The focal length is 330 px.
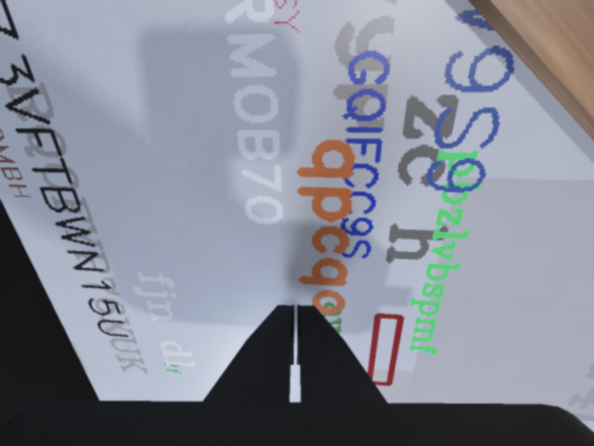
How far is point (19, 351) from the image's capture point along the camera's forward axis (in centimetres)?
43.8

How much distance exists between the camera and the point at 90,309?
0.159 metres

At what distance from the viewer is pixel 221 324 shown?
0.153 m

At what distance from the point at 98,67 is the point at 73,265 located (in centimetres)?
8.7

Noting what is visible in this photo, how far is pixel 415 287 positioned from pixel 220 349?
97 mm

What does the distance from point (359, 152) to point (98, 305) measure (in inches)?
5.46

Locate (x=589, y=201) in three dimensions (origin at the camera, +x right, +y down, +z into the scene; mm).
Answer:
(93, -7, 106)

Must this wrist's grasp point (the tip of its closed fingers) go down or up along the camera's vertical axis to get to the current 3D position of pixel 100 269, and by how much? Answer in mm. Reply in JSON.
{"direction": "up", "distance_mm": 18}

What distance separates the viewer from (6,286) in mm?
418

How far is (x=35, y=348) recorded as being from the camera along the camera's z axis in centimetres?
46.3

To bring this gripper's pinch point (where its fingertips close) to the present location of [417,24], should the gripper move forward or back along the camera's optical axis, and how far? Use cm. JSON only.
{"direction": "back", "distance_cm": 4.9}

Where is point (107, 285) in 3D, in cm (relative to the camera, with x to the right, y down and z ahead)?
(-8.6, 2.8, 15.0)

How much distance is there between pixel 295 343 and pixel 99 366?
11.2 centimetres

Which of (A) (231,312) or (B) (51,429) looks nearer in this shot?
(B) (51,429)

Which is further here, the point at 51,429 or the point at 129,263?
the point at 129,263

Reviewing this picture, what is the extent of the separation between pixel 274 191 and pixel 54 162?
8.3 cm

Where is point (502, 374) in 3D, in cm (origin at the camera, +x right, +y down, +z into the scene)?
(9.1, 6.7, 14.7)

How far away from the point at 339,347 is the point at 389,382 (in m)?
0.083

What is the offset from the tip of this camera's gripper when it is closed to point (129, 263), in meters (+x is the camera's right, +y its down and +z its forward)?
(-0.071, -0.021, 0.004)

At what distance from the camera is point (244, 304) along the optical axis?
14.5 centimetres

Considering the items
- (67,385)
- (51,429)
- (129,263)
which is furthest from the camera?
(67,385)

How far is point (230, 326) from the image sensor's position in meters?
0.153

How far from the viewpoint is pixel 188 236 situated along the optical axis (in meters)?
0.131

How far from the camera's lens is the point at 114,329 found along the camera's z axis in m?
0.164

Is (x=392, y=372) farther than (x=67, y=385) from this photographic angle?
No

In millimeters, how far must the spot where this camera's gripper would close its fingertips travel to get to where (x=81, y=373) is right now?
584

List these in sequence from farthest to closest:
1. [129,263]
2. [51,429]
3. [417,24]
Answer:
[129,263]
[417,24]
[51,429]
